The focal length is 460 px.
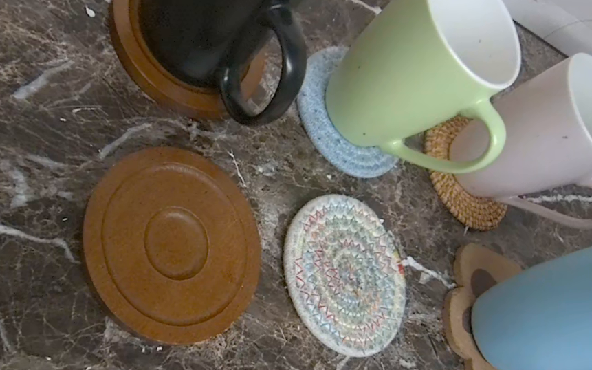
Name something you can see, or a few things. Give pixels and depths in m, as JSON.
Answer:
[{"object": "paw coaster", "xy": [476, 287], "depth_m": 0.409}]

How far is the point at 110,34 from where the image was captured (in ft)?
0.929

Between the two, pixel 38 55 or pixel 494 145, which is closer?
pixel 38 55

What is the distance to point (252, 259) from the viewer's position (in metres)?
0.283

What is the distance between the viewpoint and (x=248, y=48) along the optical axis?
0.278m

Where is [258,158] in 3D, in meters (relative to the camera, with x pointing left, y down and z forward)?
(0.028, -0.016, 0.324)

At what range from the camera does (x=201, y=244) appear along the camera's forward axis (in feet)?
0.879

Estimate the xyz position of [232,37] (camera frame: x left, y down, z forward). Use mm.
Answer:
(38, -76, 266)

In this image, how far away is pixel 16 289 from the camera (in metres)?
0.204

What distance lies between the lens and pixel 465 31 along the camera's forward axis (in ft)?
1.153

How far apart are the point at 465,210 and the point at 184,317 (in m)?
0.282

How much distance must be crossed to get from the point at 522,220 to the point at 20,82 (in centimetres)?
45.1

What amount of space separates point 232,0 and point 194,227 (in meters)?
0.116

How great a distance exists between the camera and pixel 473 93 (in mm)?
303

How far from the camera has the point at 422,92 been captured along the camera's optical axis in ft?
1.018

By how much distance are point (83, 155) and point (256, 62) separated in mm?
141

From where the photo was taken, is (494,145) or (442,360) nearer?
(494,145)
